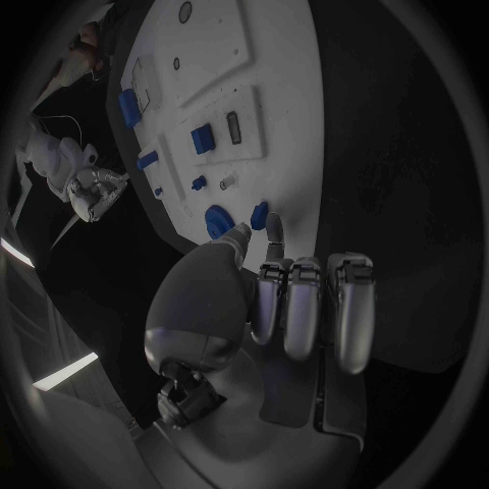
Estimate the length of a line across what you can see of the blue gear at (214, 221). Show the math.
True size ≈ 3.8 cm
Edge pixels: (207, 227), (227, 213)
Apparent size = √((227 − 207)² + (227 − 213)²) = 24 px
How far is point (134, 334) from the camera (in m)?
1.066
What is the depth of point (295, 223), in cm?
14.2
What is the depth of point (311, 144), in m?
0.091
